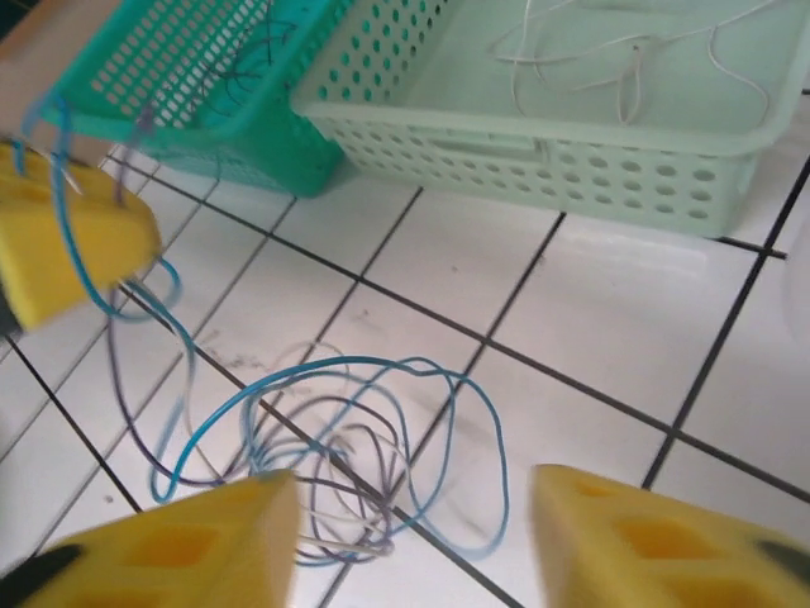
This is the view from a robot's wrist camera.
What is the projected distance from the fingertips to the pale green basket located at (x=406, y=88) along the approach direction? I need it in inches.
approx. 13.7 in
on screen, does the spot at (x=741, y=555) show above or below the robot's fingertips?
below
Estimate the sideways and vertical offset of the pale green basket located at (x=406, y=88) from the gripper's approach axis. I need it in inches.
left: 0.1 in, up: 2.1 in
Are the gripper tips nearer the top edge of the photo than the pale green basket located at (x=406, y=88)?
no
